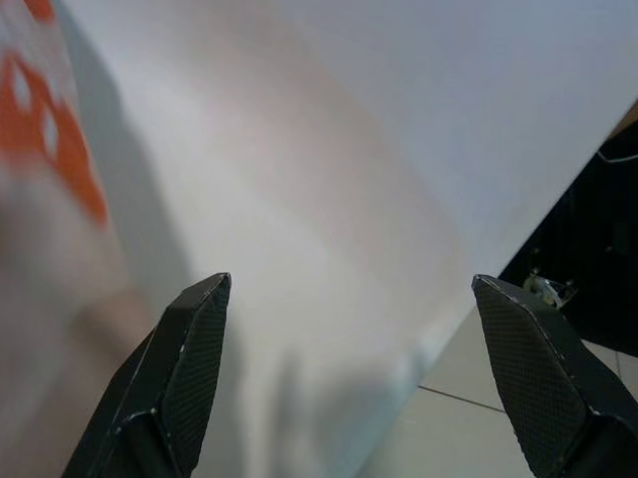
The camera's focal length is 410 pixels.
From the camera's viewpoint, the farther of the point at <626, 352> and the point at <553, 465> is the point at <626, 352>.
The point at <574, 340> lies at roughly 8 cm from the camera.
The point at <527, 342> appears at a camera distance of 8 cm.
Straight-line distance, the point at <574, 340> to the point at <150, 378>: 8 cm.
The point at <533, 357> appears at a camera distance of 8 cm.
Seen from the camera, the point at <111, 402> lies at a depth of 7 cm.
